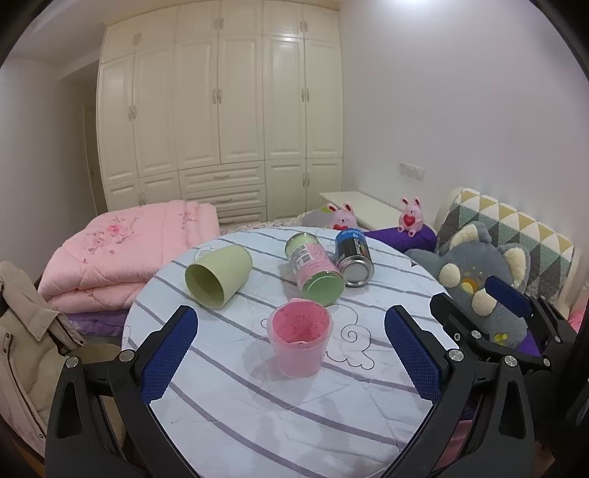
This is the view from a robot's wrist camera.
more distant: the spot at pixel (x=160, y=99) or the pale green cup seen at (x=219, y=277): spot at pixel (x=160, y=99)
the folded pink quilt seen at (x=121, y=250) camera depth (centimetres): 77.9
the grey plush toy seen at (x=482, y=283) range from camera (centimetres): 54.8
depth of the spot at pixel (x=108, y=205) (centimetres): 163.8
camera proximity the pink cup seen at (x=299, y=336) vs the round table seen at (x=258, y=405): round table
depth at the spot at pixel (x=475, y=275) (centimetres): 58.3
